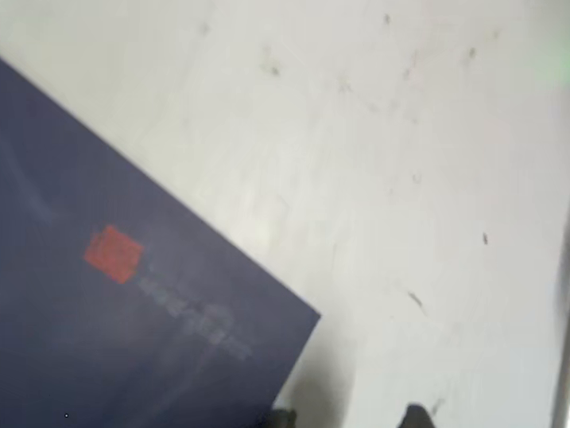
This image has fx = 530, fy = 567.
Depth reading at the point at (x=498, y=308)?
The point at (x=498, y=308) sits about 129 mm away.

Guess how far the point at (x=320, y=5) is from the lens.
About 104 mm from the camera.

Let me check the distance from the point at (x=264, y=78) to the point at (x=284, y=5).
Roughly 14 mm in a straight line.

the point at (x=317, y=227) further than 200 mm from cam
Write 1 for yes and 0 for no.
0

